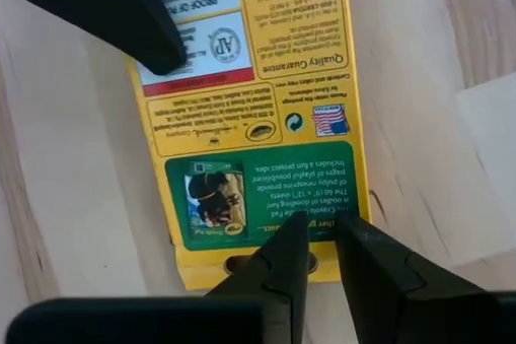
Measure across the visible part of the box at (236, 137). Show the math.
Physical size ≈ 6.7 cm
Endpoints: (149, 146), (360, 125)
Apparent size = √((360 - 149)² + (146 - 125)²) = 212 px
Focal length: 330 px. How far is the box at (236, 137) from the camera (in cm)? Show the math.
Depth = focal length × physical size / apparent size = 330 × 6.7 / 212 = 10.4 cm
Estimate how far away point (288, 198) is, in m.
0.105
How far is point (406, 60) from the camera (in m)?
0.112
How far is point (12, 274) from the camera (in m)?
0.133
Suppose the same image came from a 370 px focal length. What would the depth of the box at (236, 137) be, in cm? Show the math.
Depth = focal length × physical size / apparent size = 370 × 6.7 / 212 = 11.7 cm
